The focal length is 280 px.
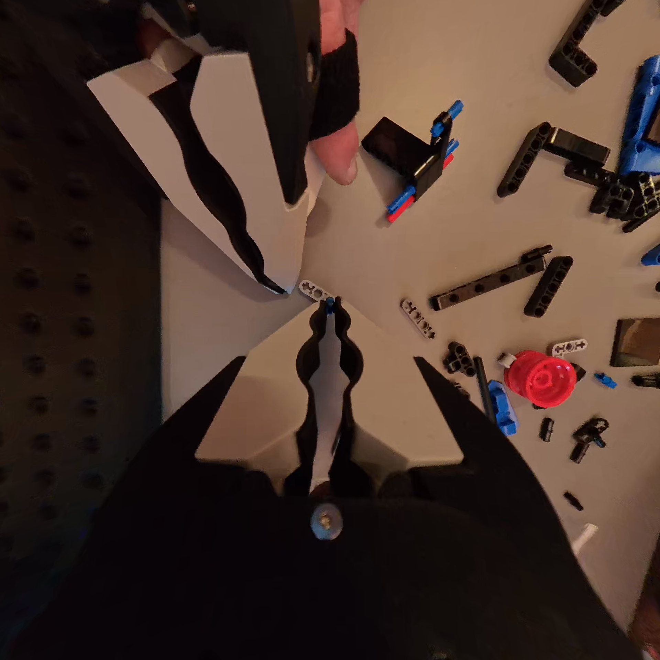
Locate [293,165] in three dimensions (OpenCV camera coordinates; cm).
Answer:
(-1.1, -5.0, 8.4)

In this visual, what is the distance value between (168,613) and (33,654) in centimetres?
1.9

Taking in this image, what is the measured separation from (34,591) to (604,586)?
40.4 centimetres

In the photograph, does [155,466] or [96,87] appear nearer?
[155,466]

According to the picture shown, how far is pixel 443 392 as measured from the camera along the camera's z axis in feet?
0.27

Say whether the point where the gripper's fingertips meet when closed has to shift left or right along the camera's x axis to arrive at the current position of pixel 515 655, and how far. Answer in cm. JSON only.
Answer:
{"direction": "right", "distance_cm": 2.4}

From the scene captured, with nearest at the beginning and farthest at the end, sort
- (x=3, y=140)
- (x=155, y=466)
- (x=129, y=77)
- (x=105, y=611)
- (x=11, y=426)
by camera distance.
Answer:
(x=105, y=611) → (x=155, y=466) → (x=129, y=77) → (x=3, y=140) → (x=11, y=426)

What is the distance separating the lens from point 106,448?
0.15 m

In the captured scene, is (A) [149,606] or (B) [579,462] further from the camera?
(B) [579,462]

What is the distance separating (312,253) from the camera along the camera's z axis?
0.16 meters

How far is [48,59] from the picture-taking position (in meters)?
0.09

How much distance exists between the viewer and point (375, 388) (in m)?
0.08

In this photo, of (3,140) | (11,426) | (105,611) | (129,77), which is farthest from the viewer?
(11,426)

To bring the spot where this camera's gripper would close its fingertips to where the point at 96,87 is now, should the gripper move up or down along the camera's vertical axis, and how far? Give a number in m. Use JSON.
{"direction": "up", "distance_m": 0.061}

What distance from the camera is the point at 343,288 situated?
6.45 inches

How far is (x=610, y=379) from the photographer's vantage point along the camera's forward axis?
183mm

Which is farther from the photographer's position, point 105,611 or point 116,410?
point 116,410

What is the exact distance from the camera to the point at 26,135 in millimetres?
120

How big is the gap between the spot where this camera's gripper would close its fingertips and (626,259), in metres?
0.19

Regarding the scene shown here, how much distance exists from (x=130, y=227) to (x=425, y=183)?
0.15 metres

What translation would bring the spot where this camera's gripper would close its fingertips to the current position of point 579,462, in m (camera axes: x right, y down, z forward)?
(0.174, 0.108, 0.042)

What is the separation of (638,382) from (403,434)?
222mm

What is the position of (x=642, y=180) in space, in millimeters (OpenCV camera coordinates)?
(180, -86, 159)

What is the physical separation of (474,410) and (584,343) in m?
0.16

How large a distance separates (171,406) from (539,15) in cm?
29.6

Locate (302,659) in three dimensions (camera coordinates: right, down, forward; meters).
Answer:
(-0.004, 0.043, 0.036)

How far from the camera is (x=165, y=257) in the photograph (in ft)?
0.50
